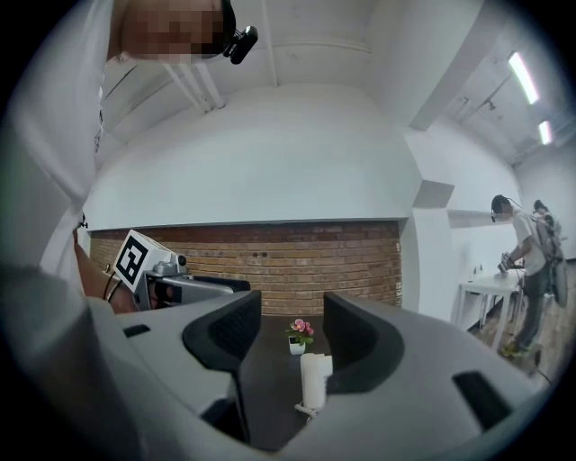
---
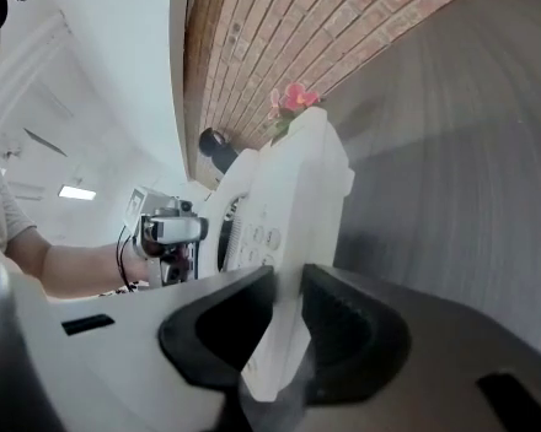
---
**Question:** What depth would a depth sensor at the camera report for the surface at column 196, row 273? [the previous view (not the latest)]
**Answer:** About 96.6 cm.

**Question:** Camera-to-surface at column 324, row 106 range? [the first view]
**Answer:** About 104.3 cm.

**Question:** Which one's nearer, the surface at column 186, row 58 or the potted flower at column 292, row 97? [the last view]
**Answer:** The potted flower at column 292, row 97.

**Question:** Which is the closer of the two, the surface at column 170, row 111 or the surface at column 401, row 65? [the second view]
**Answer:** The surface at column 401, row 65.

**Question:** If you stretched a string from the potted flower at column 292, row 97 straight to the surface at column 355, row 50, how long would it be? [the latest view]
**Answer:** About 39.2 cm.

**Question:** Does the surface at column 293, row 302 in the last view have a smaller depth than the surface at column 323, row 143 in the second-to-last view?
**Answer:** Yes.

